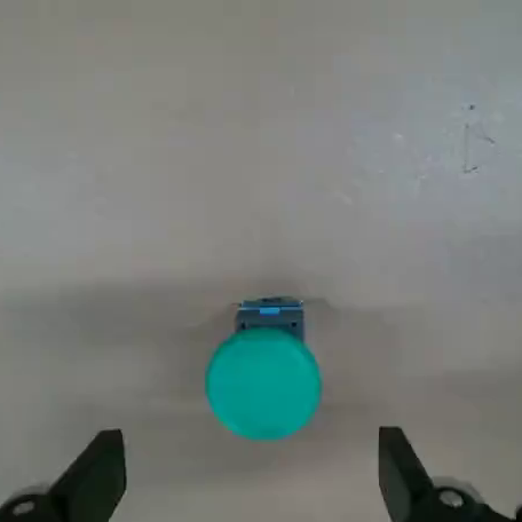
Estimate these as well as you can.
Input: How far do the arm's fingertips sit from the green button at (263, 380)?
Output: About 2 cm.
